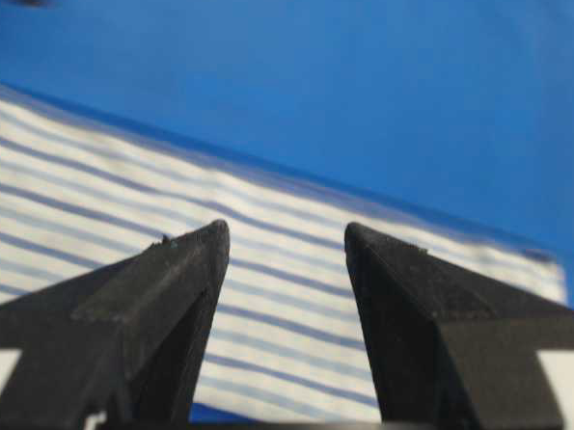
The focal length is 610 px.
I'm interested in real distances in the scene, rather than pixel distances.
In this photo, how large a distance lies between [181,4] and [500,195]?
249 millimetres

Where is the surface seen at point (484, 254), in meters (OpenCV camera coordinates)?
(0.113, 0.022, 0.351)

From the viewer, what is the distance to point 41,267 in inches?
12.32

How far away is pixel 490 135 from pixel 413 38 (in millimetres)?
94

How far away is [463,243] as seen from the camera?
0.354 m

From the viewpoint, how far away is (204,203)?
34.6 centimetres

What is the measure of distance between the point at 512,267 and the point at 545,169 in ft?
0.293

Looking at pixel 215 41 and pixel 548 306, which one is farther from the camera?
pixel 215 41

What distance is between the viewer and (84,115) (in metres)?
0.367

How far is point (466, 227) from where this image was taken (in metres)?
0.363

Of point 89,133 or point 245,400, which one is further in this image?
point 89,133

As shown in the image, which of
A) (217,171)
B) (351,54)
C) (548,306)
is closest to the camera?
(548,306)

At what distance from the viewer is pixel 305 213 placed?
35.3 cm

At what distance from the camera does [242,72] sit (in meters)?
0.401

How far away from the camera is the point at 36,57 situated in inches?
15.08

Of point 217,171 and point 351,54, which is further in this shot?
point 351,54

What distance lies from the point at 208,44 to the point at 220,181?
10.9cm

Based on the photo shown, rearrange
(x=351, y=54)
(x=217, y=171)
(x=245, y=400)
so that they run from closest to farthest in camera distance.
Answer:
(x=245, y=400)
(x=217, y=171)
(x=351, y=54)

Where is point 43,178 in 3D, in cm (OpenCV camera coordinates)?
(-13.6, -2.0, 34.1)

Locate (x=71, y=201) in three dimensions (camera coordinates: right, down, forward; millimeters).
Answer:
(-118, -8, 337)

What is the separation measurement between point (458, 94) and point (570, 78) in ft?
0.311

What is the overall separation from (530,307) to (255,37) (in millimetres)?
363

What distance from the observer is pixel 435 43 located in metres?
0.443
